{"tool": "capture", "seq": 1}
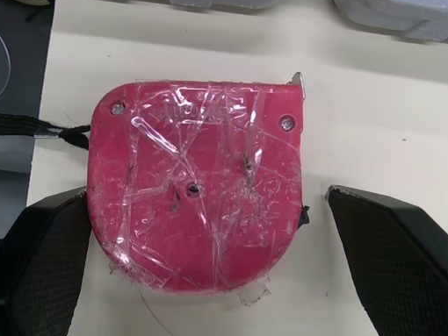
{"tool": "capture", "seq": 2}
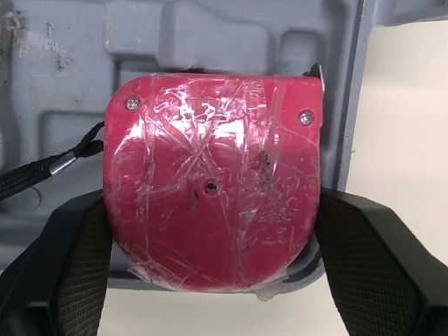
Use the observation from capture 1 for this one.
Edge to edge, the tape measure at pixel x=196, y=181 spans 0.054 metres.
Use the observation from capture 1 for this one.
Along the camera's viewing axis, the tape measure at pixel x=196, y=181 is 0.086 metres out.
